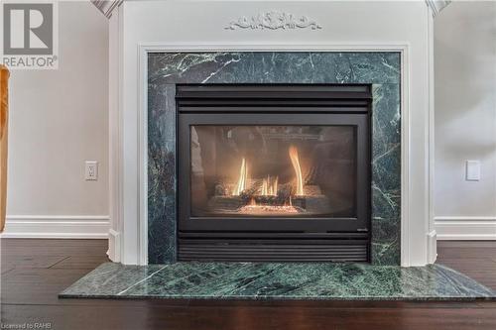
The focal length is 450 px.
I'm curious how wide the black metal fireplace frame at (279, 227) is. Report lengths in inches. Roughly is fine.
36in
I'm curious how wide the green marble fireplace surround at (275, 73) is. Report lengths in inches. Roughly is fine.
46in
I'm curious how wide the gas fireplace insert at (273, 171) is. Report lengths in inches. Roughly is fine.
35in
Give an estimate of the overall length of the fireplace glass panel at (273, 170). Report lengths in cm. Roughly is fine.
78cm
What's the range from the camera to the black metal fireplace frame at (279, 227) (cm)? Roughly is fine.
212cm
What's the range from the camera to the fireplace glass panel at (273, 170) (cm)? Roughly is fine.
216cm
